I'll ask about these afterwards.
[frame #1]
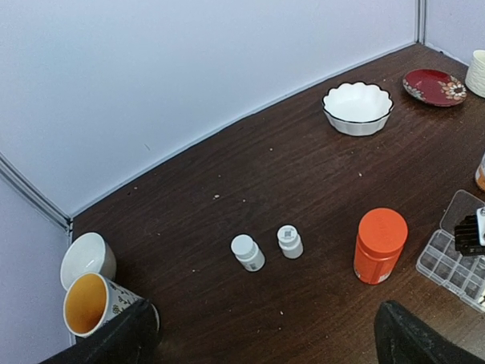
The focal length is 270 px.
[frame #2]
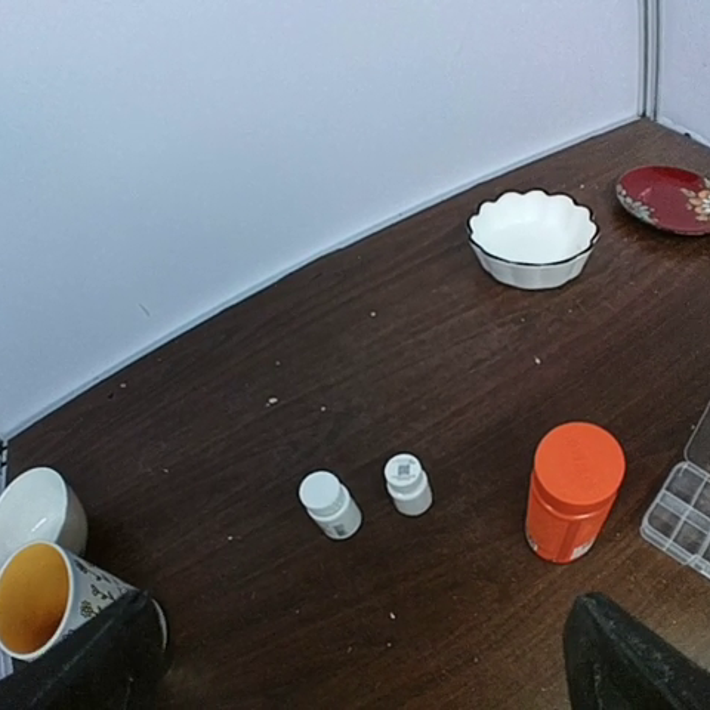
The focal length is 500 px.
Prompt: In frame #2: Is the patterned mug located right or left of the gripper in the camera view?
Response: Left.

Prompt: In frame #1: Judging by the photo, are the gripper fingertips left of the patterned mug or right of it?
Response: Right.

